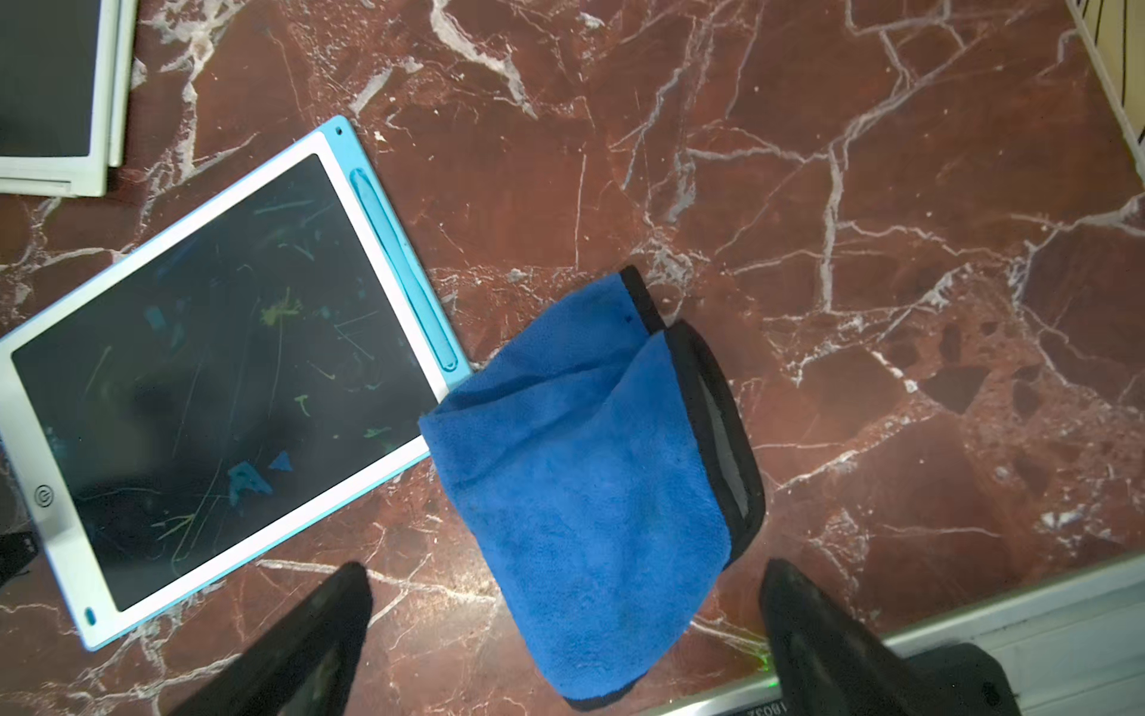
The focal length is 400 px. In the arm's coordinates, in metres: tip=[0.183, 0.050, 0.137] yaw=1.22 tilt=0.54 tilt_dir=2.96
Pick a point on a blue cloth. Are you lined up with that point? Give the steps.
Blue cloth: at (562, 441)
Going straight down, the gripper lands at: (585, 482)
Error right in the picture ≈ -0.011 m
Error up in the picture ≈ 0.017 m
Picture right, in the arm's axes = (cos(yaw), sin(yaw)) = (cos(1.22), sin(1.22)) = (0.344, 0.939)
Picture up, in the arm's axes = (-sin(yaw), cos(yaw)) = (-0.939, 0.344)
Move = error right × picture right + error up × picture up = -0.011 × (0.344, 0.939) + 0.017 × (-0.939, 0.344) = (-0.020, -0.004) m
Goal = tip + move = (0.183, 0.050) + (-0.020, -0.004) = (0.163, 0.046) m
Length of the move = √((-0.020)² + (-0.004)²) = 0.02040 m
Lined up (within 0.02 m)? 0.02040 ≥ 0.02, so no
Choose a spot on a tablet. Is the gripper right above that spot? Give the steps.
Tablet: at (220, 389)
Going straight down, the gripper lands at: (585, 482)
Error right in the picture ≈ -0.223 m
Error up in the picture ≈ 0.037 m
Picture right, in the arm's axes = (cos(yaw), sin(yaw)) = (cos(1.22), sin(1.22)) = (0.344, 0.939)
Picture up, in the arm's axes = (-sin(yaw), cos(yaw)) = (-0.939, 0.344)
Move = error right × picture right + error up × picture up = -0.223 × (0.344, 0.939) + 0.037 × (-0.939, 0.344) = (-0.111, -0.197) m
Goal = tip + move = (0.183, 0.050) + (-0.111, -0.197) = (0.072, -0.147) m
Length of the move = √((-0.111)² + (-0.197)²) = 0.226 m
Lined up (within 0.02 m)? 0.226 ≥ 0.02, so no
